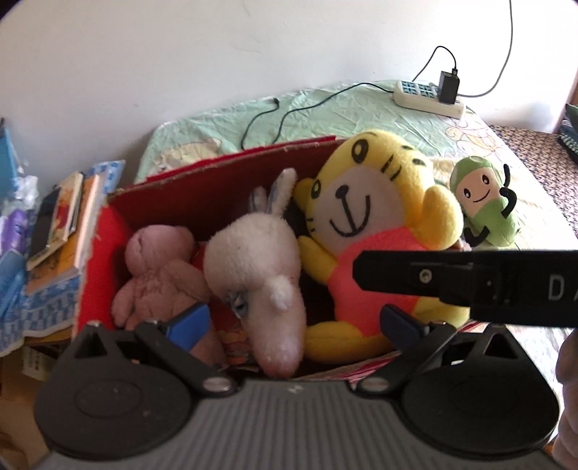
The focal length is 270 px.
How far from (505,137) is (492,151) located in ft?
1.45

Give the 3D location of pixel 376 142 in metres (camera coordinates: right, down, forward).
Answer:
(0.055, -0.072, 0.179)

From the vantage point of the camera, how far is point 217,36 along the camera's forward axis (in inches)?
17.15

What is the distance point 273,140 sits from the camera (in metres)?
0.48

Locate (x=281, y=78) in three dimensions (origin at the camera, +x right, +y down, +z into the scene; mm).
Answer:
(-42, -387, 553)

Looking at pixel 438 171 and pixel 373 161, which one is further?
pixel 438 171

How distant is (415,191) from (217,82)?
1.856 feet

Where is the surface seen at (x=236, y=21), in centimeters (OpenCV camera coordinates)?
(-13.3, -46.7, 41.6)

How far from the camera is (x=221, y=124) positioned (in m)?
0.53

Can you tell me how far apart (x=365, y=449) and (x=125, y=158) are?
2.685ft

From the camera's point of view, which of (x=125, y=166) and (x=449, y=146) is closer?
(x=449, y=146)

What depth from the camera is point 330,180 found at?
0.20 m

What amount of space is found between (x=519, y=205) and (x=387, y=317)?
45.0 centimetres

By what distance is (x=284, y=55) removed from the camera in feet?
1.66

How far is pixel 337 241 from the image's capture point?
19.7 centimetres

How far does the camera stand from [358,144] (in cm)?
18.8

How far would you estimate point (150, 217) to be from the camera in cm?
26.5

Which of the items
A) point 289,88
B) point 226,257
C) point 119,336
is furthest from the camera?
point 289,88

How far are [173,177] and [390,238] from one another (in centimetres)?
20.2

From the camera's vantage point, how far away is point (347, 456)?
0.04m

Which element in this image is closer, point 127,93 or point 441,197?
point 441,197

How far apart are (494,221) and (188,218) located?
36.6 centimetres

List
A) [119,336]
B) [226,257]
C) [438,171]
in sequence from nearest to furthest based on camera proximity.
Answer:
[119,336], [226,257], [438,171]
